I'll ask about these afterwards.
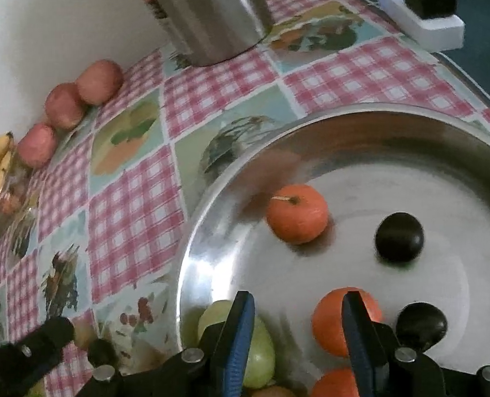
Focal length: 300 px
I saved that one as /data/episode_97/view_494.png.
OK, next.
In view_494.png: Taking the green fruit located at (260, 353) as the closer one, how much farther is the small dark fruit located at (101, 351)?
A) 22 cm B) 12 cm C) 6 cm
C)
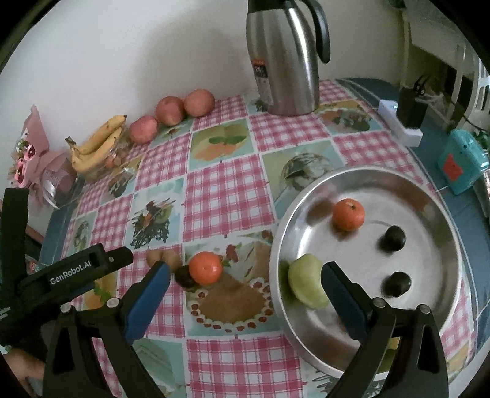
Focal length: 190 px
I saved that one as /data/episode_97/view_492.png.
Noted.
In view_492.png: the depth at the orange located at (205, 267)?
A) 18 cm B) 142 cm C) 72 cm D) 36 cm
A)
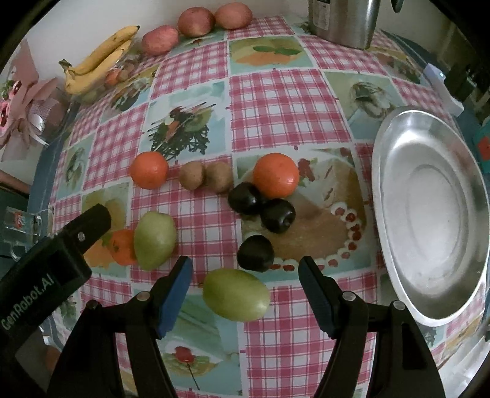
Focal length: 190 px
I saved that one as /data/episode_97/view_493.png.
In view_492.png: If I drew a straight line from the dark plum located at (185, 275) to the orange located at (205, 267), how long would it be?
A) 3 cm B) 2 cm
A)
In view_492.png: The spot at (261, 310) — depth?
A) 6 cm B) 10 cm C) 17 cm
C)
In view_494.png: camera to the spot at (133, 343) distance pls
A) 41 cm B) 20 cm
B)
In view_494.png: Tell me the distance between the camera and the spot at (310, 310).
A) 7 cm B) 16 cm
B)
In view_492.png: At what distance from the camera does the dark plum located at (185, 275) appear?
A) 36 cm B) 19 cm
B)
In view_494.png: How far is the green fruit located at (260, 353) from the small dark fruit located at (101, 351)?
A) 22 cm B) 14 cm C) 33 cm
B)
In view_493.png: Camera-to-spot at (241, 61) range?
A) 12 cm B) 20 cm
B)
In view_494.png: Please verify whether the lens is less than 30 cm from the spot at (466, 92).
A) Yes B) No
A)
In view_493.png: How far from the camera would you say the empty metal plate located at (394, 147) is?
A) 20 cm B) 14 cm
B)
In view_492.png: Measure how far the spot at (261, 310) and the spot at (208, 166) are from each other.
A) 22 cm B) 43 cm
A)
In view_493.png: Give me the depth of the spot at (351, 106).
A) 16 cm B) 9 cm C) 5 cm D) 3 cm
A)
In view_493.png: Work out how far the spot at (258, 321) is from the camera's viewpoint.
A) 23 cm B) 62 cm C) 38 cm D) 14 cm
D)
